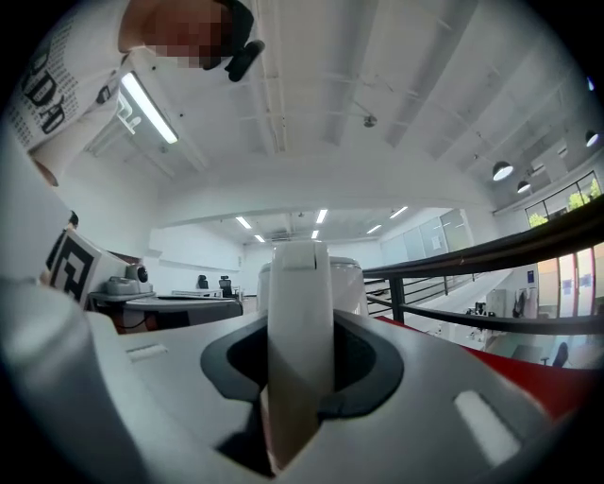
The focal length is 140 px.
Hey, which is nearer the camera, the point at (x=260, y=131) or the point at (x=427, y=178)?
The point at (x=260, y=131) is closer.
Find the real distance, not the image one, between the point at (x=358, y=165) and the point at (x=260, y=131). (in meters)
About 1.95 m apart.
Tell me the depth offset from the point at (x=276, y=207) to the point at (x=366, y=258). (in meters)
About 3.85 m.
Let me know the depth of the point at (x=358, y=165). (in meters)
The depth is 2.52 m.
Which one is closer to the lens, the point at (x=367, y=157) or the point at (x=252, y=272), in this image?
Closer: the point at (x=367, y=157)
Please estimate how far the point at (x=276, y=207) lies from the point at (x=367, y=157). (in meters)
It's about 2.16 m.
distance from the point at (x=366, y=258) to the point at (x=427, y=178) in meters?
Roughly 4.28 m.
